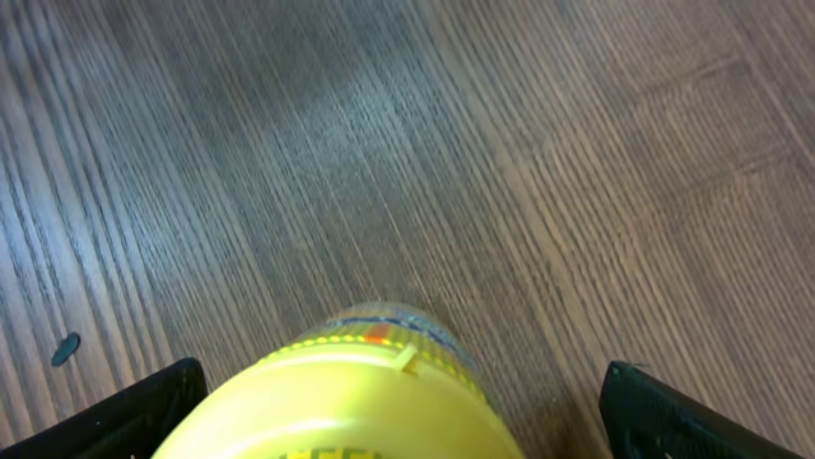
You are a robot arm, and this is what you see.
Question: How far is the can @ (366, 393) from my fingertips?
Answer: 1.8 inches

